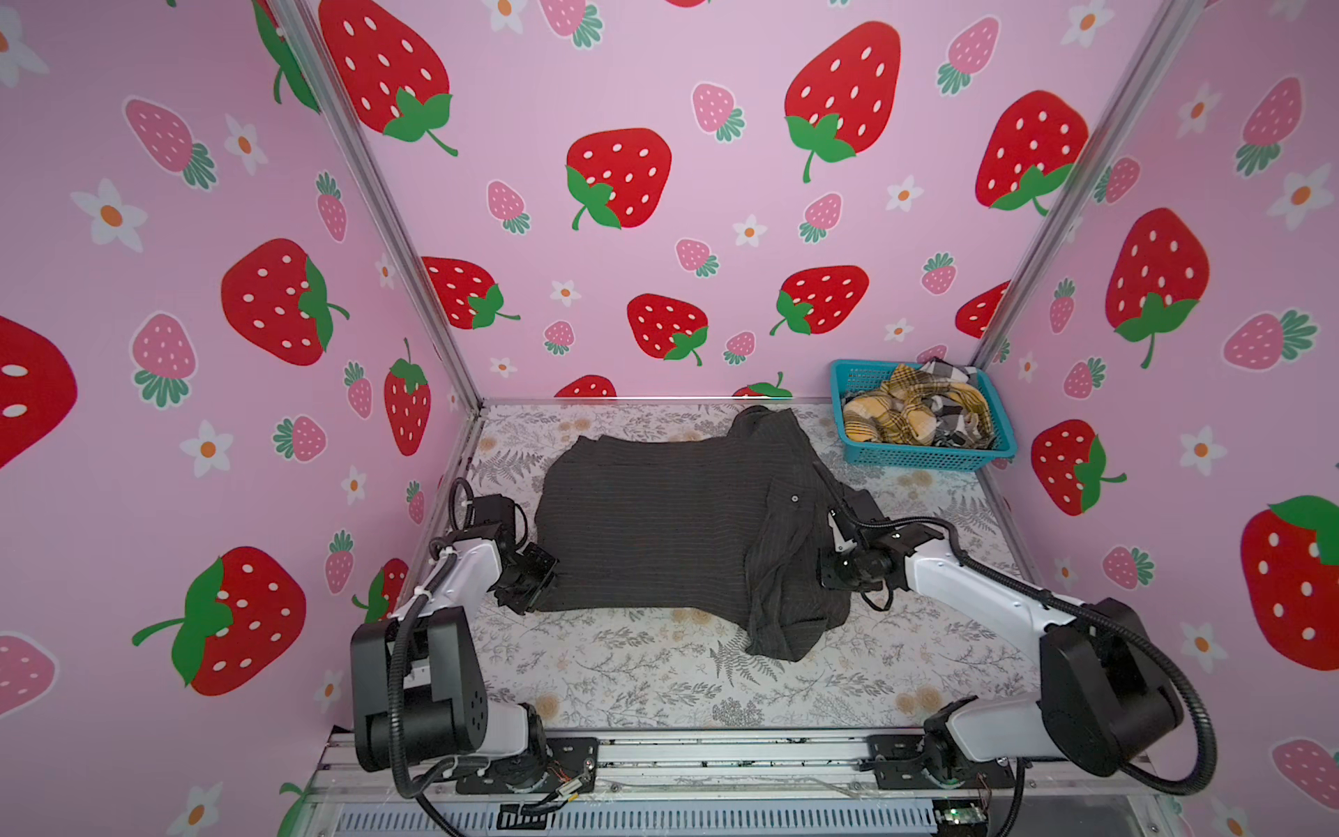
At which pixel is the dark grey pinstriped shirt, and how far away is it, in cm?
(738, 529), 93.2 cm
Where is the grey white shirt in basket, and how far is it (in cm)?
(952, 425), 102.1 cm
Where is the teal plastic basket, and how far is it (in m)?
(846, 376), 1.190 m
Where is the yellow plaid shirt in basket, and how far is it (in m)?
(899, 411), 1.078 m
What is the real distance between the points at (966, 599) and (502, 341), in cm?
100.3
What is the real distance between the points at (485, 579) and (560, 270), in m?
0.653
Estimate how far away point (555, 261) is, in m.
1.005
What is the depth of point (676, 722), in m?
0.797
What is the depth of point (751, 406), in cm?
120.6
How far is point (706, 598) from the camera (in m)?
0.888
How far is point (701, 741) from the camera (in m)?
0.787
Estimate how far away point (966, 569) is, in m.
0.560
